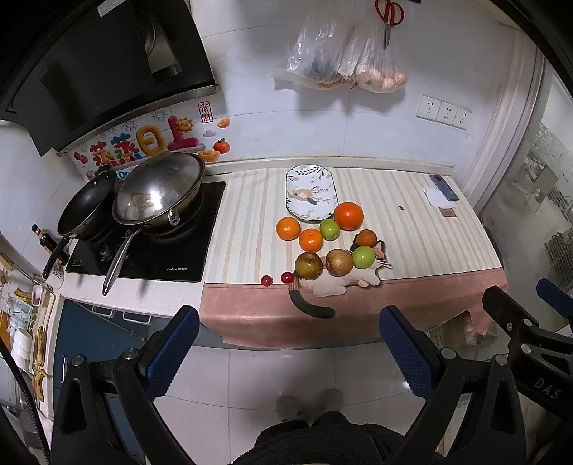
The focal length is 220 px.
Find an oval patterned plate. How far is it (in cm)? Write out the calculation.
Location: (310, 191)
Endpoints: (285, 193), (336, 193)
Size in the image = 336 - 285 = 51 px
Actual size ≈ 16.1 cm
Depth = focal length * actual size / size in the image = 220 * 16.1 / 51 = 69.5 cm
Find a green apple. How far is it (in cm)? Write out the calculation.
Location: (330, 229)
Endpoints: (325, 219), (334, 240)
Size in the image = sqrt((334 - 325)^2 + (240 - 219)^2) = 23 px
Actual size ≈ 6.2 cm
Depth = focal length * actual size / size in the image = 220 * 6.2 / 23 = 59.3 cm
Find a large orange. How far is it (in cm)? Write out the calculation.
Location: (348, 215)
Endpoints: (333, 216), (364, 216)
Size in the image = 364 - 333 = 31 px
Actual size ≈ 8.7 cm
Depth = focal length * actual size / size in the image = 220 * 8.7 / 31 = 61.7 cm
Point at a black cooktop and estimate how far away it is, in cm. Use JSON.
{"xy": [150, 243], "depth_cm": 61.2}
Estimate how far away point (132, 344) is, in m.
0.950
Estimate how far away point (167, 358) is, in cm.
7.5
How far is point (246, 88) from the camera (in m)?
0.548
